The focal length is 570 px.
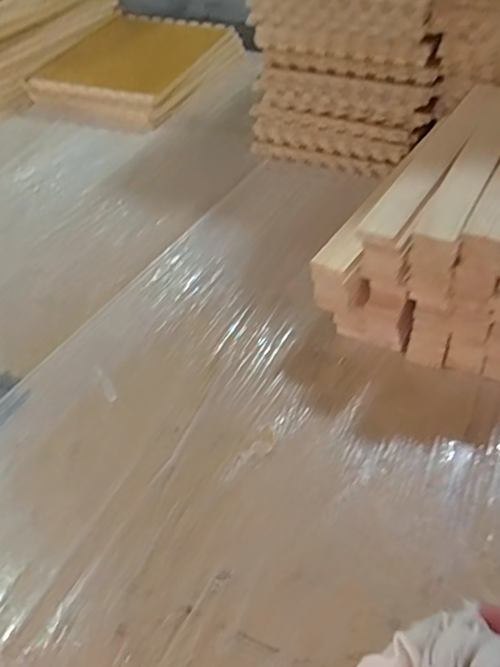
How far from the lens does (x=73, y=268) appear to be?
2.798 feet

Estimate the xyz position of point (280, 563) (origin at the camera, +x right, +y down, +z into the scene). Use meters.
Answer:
(0.027, 0.207, 0.488)

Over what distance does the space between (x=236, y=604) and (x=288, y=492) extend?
113mm

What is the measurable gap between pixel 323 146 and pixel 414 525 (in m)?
0.640

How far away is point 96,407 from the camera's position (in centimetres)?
65.6

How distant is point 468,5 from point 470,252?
0.386 m

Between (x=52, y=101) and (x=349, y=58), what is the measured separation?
597 mm

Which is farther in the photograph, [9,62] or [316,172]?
[9,62]

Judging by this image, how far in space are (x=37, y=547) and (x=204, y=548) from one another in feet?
0.535

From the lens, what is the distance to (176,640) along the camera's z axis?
1.487 feet

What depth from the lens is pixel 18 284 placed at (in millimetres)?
832

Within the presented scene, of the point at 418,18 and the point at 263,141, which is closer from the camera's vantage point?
the point at 418,18

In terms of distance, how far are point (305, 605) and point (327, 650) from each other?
1.64 inches

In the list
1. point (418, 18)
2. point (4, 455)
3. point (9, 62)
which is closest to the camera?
point (4, 455)

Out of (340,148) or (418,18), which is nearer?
(418,18)

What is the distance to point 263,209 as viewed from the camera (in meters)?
0.995

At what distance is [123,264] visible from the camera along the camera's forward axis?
84.7cm

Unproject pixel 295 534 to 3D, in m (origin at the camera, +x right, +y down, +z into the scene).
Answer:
(0.042, 0.187, 0.504)

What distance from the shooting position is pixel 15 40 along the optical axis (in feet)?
3.828

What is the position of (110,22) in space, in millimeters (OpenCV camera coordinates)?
(-272, -626, 1301)

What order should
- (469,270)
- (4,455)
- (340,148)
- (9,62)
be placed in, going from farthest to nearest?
(9,62)
(340,148)
(4,455)
(469,270)

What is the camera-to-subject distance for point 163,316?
748 mm

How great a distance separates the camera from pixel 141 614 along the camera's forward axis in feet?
1.561
